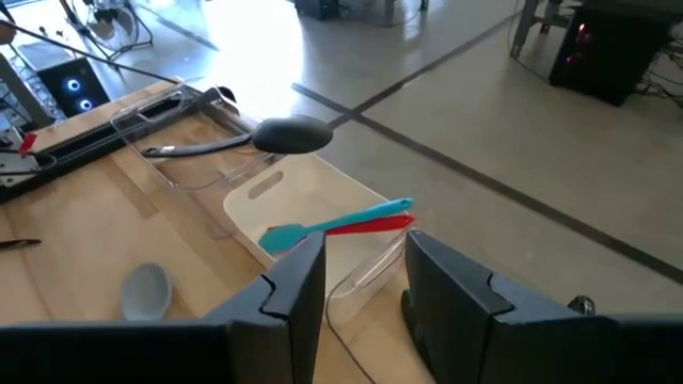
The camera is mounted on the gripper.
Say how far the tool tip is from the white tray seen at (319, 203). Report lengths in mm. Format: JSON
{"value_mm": 390}
